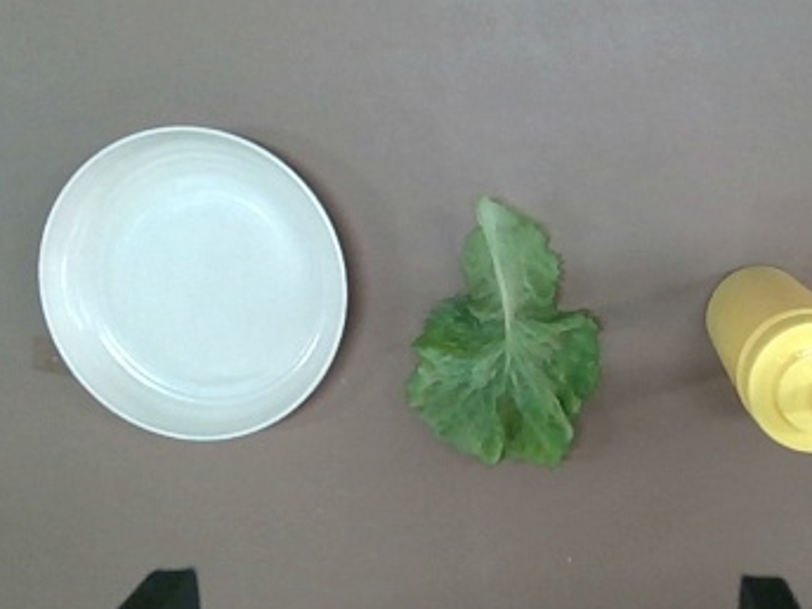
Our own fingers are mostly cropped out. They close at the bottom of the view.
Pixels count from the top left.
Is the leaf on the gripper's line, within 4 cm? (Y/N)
N
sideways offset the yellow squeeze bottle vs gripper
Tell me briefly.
Looks like 13.1 cm right.
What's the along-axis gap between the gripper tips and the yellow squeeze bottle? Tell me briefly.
About 23.5 cm, forward only.
